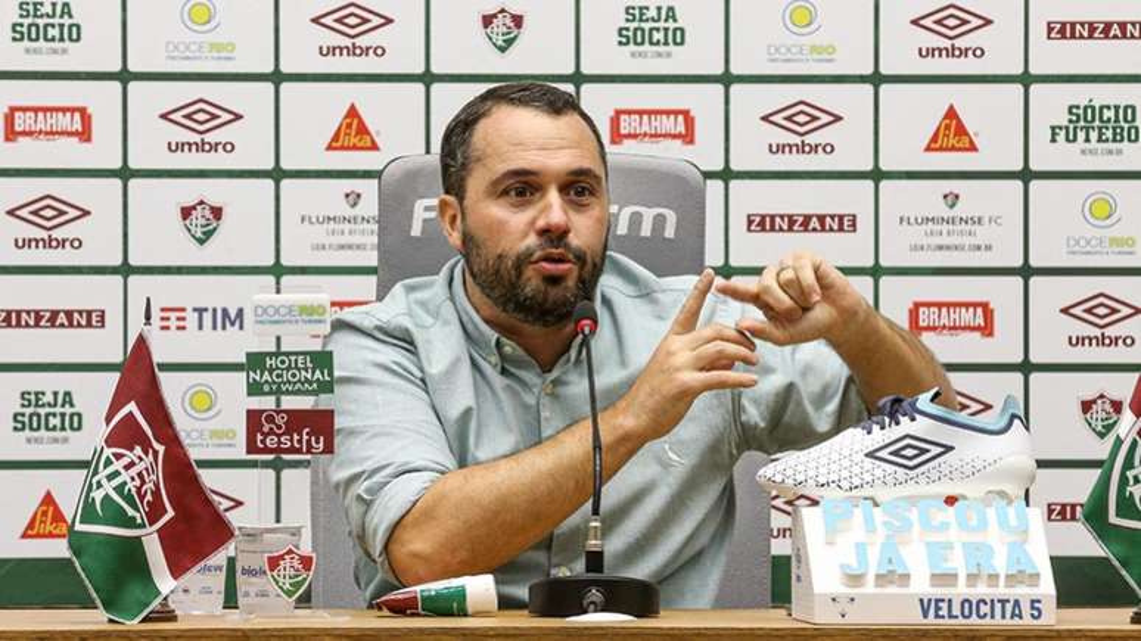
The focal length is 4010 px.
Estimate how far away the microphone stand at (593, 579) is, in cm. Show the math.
Edges: (591, 302), (589, 615)
Real span parallel to the image plane ≈ 33.1 cm
Span in pixels = sqrt((591 - 589)^2 + (615 - 302)^2) = 313 px
Distance from the camera = focal length * real span / span in pixels = 4010 * 33.1 / 313 = 424.1 cm
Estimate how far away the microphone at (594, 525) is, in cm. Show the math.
Edges: (584, 300), (596, 574)
Real span parallel to the image plane ≈ 30.0 cm
Span in pixels = sqrt((596 - 584)^2 + (574 - 300)^2) = 274 px
Distance from the camera = focal length * real span / span in pixels = 4010 * 30.0 / 274 = 439.1 cm
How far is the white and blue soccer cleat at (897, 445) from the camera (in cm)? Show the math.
Edges: (757, 472), (1037, 465)
Real span parallel to the image plane ≈ 29.4 cm
Span in pixels = sqrt((1037 - 757)^2 + (472 - 465)^2) = 280 px
Distance from the camera = focal length * real span / span in pixels = 4010 * 29.4 / 280 = 421.1 cm
